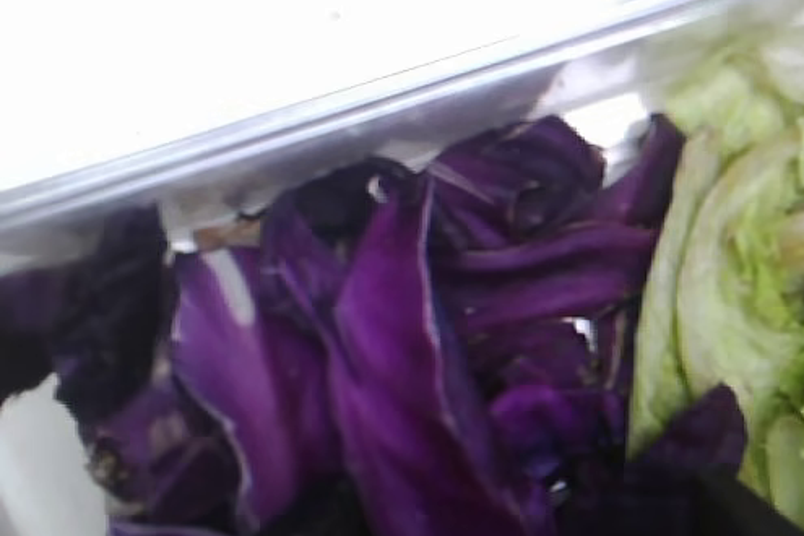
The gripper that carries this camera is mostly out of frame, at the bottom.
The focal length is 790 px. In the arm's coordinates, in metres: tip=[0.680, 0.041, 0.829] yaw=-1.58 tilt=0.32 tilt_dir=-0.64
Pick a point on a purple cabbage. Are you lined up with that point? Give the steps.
Purple cabbage: at (440, 434)
Where the gripper would land: (527, 530)
Gap right in the picture ≈ -0.014 m
Gap up in the picture ≈ 0.017 m
Picture right, in the arm's axes = (cos(yaw), sin(yaw)) = (cos(-1.58), sin(-1.58)) = (-0.009, -1.000)
Picture up, in the arm's axes = (-sin(yaw), cos(yaw)) = (1.000, -0.009)
Move = gap right × picture right + gap up × picture up = -0.014 × (-0.009, -1.000) + 0.017 × (1.000, -0.009) = (0.017, 0.014) m
Goal = tip + move = (0.680, 0.041) + (0.017, 0.014) = (0.697, 0.055) m
Distance to move = √(0.017² + 0.014²) = 0.022 m
Lined up (within 0.02 m)? 0.022 ≥ 0.02, so no
